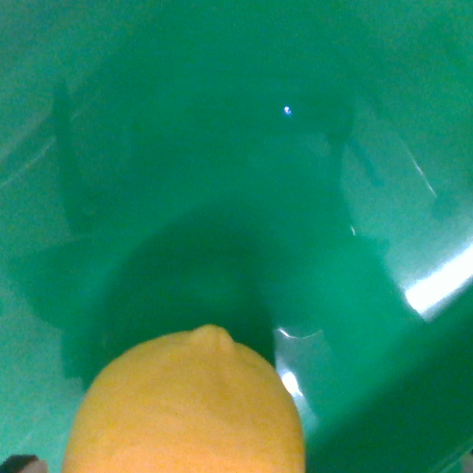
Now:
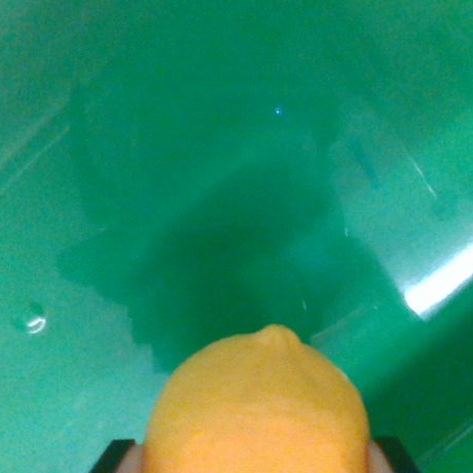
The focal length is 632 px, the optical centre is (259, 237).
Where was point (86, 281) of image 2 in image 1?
[47, 279]
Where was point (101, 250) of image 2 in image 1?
[64, 245]
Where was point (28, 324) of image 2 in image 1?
out of view
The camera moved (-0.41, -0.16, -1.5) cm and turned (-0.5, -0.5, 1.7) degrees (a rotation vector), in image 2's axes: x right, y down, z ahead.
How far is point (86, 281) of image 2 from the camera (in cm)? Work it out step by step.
In image 1: (47, 279)
Lens distortion: small
With the camera's turn undone = (47, 279) rotated by (0.5, 0.5, -1.7) degrees = (54, 280)
Parallax in x = 54 - 86 = -32 px
Pixels from centre = 54 - 259 = -205 px
Depth = (focal length * move right - pixels from centre * move ahead) / parallax = (632 * (-0.41) - (-205) * (-1.5)) / (-32) = (-259.12 - 307.5) / (-32) = -566.62 / (-32) = 17.7 cm
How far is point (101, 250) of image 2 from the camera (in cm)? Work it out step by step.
In image 1: (64, 245)
Lens distortion: small
With the camera's turn undone = (64, 245) rotated by (0.5, 0.5, -1.7) degrees = (70, 245)
Parallax in x = 70 - 101 = -31 px
Pixels from centre = 70 - 259 = -189 px
Depth = (focal length * move right - pixels from centre * move ahead) / parallax = (632 * (-0.41) - (-189) * (-1.5)) / (-31) = (-259.12 - 283.5) / (-31) = -542.62 / (-31) = 17.5 cm
